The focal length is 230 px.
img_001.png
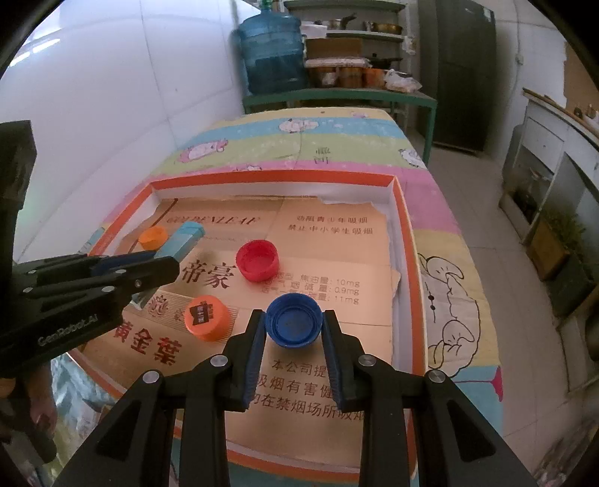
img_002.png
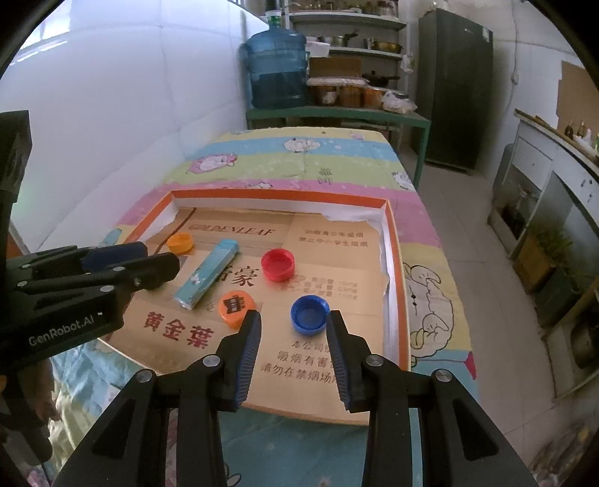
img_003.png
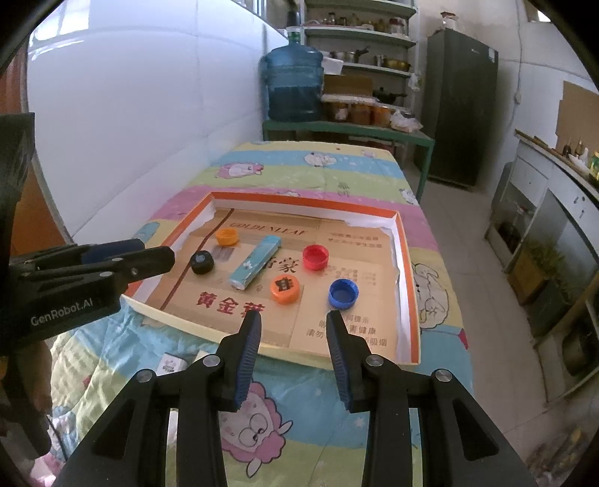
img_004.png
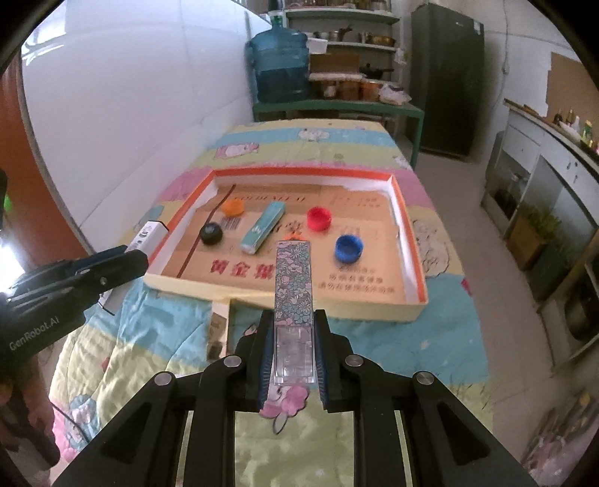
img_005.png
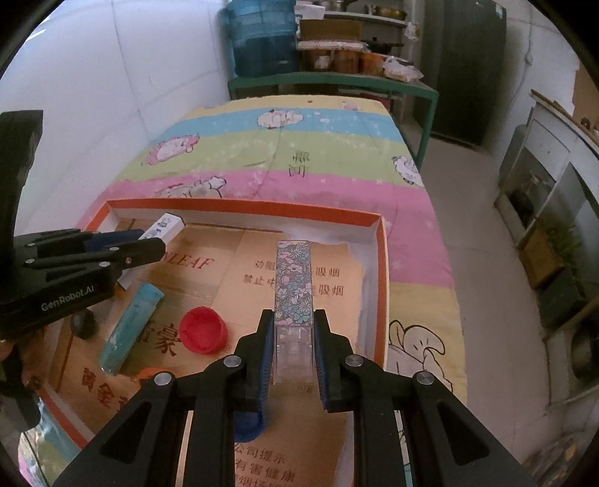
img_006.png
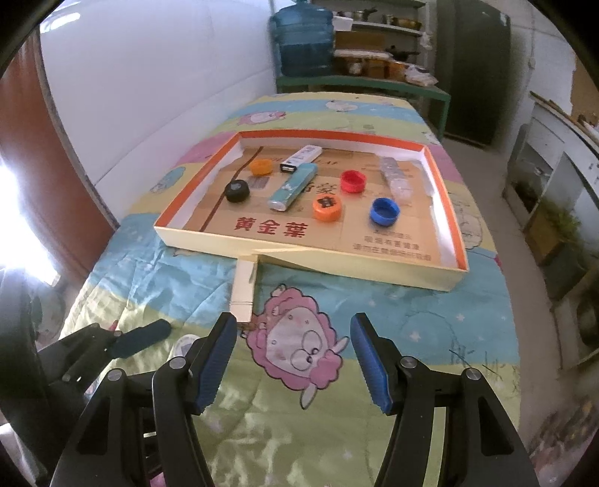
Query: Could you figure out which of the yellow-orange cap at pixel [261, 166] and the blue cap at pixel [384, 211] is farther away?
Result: yellow-orange cap
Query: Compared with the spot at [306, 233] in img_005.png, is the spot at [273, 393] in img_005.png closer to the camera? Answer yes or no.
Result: Yes
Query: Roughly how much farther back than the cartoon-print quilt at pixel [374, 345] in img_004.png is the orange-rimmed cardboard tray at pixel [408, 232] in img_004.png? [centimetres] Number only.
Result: 5.5
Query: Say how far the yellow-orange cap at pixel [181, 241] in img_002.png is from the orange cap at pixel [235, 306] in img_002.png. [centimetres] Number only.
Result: 11.3
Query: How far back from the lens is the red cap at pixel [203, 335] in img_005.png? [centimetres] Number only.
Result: 13.1
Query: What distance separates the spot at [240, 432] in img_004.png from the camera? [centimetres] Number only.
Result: 13.9
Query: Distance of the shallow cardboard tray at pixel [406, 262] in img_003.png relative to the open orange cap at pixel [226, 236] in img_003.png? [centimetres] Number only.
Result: 22.1
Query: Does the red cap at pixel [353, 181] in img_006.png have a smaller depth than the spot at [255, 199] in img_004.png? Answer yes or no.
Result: Yes
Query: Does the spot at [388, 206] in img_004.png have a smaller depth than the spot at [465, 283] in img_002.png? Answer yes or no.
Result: Yes
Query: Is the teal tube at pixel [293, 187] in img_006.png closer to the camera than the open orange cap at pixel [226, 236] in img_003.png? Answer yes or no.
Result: Yes
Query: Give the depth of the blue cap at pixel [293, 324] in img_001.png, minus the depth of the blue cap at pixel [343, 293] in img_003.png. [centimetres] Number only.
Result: -11.4
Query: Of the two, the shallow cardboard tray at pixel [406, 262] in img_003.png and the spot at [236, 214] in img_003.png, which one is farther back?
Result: spot at [236, 214] in img_003.png
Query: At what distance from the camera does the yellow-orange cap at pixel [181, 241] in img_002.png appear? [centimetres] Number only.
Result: 23.4
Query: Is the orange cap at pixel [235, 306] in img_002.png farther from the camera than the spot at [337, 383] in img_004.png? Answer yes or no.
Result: Yes
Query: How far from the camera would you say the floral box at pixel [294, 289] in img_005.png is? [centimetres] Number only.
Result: 11.8
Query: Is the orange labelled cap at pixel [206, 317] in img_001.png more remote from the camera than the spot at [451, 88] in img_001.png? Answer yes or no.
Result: No
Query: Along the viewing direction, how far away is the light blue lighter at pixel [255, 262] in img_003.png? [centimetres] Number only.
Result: 25.6
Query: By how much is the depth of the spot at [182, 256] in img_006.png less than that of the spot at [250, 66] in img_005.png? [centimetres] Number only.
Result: 43.9
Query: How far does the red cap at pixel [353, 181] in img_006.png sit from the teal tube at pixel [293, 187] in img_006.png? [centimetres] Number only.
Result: 7.4
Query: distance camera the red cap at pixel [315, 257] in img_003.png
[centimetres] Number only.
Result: 27.1
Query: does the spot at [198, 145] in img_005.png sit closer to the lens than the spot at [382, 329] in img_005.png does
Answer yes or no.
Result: No
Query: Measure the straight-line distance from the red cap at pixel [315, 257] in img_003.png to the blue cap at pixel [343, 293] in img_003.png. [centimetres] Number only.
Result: 5.6
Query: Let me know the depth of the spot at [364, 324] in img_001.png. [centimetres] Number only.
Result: 13.6
